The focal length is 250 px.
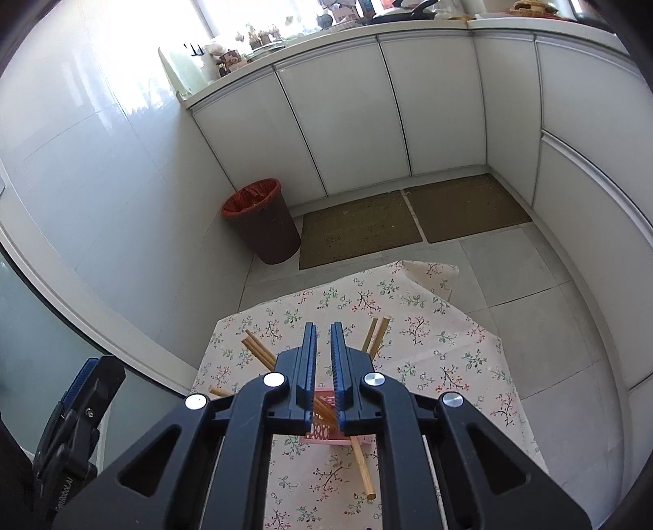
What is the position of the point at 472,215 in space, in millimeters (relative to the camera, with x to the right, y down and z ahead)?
(595, -213, 854)

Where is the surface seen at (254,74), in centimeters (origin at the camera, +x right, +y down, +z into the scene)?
(-25.2, -72.0, 69.7)

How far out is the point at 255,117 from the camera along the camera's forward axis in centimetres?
83.2

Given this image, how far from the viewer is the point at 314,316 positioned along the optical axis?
1.576 ft

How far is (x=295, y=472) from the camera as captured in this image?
0.294 m

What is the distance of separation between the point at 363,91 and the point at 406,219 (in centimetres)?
53.8

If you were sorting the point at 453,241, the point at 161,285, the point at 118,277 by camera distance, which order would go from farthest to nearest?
the point at 453,241 → the point at 161,285 → the point at 118,277

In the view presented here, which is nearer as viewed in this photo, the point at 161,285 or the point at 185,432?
the point at 185,432

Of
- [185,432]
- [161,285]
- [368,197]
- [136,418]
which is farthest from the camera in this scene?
[368,197]

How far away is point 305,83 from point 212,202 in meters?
0.582

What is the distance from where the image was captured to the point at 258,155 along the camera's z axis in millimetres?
960

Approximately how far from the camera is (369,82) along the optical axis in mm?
722

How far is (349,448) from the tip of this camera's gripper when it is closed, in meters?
0.290

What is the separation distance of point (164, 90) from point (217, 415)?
1072 millimetres

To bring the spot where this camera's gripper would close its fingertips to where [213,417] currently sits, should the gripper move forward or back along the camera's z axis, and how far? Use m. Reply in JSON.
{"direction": "back", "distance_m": 0.068}

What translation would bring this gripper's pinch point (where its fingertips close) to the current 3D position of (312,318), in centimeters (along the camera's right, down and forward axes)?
(-2.0, 5.7, 35.0)

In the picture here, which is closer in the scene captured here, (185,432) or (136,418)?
(185,432)

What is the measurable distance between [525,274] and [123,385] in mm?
1086

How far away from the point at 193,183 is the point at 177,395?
27.91 inches

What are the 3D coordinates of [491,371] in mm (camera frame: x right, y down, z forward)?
(260, 157, 300)

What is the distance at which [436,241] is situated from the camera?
839 mm

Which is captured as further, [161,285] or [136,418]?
[161,285]

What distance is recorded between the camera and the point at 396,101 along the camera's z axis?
0.770 m

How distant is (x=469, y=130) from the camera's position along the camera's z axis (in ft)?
2.670

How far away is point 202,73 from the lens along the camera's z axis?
83.5cm

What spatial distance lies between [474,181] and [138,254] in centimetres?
133.8

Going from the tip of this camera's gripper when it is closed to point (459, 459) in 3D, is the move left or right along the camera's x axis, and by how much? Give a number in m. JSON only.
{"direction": "right", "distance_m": 0.031}
